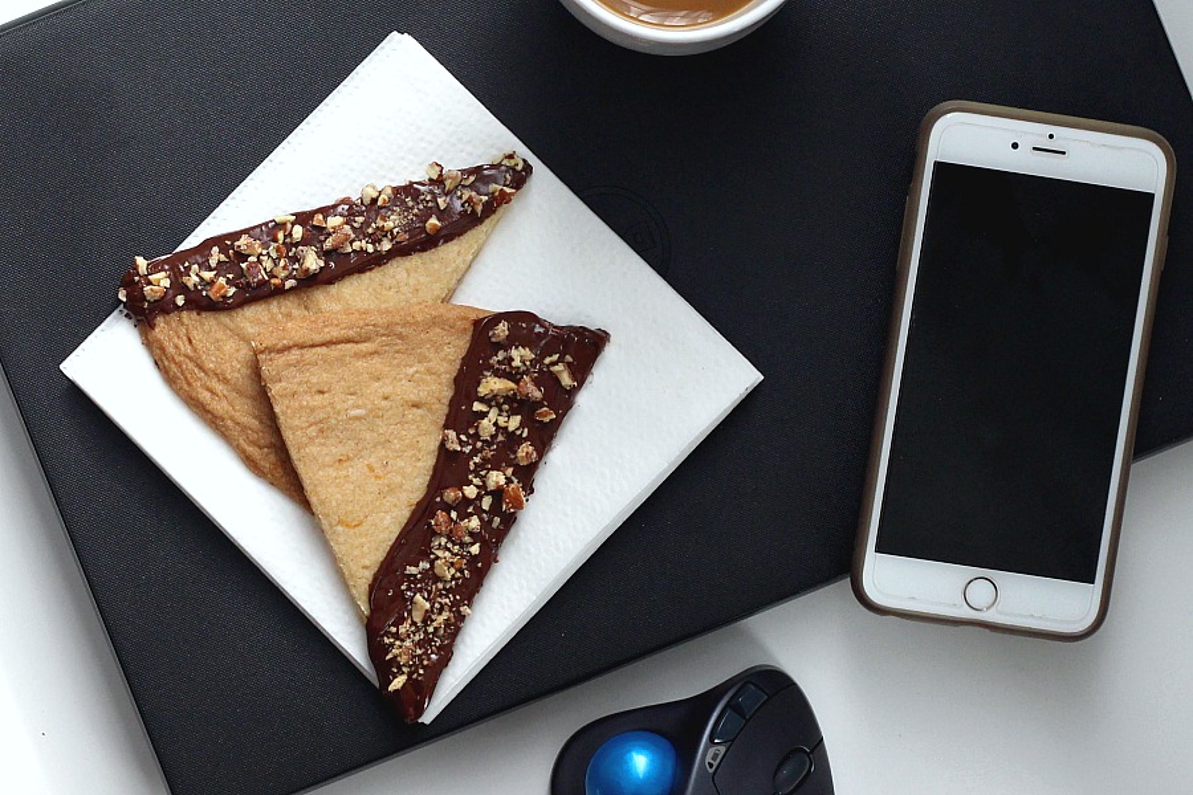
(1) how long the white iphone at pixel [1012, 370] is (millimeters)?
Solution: 159 mm
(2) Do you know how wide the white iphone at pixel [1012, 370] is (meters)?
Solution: 0.079 m
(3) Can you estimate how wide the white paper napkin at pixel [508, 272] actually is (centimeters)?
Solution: 16.6 cm
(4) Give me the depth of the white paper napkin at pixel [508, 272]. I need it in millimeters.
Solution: 489 mm
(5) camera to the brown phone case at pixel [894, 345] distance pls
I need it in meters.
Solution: 0.493 m
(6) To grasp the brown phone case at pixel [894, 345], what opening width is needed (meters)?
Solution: 0.078 m
